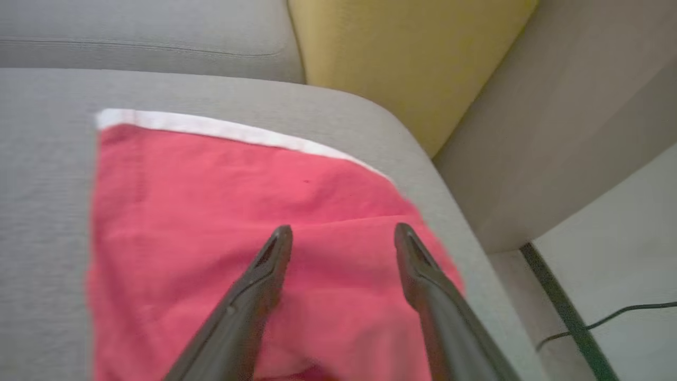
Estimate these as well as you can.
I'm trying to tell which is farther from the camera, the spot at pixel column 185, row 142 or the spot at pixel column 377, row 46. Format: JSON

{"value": "spot at pixel column 377, row 46"}

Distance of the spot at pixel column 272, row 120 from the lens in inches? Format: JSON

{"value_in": 10.2}

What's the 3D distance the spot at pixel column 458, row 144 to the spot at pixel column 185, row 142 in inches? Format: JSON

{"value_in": 19.6}

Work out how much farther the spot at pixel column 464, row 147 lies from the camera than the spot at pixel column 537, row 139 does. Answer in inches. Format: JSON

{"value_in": 4.7}

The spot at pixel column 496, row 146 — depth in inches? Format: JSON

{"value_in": 18.3}

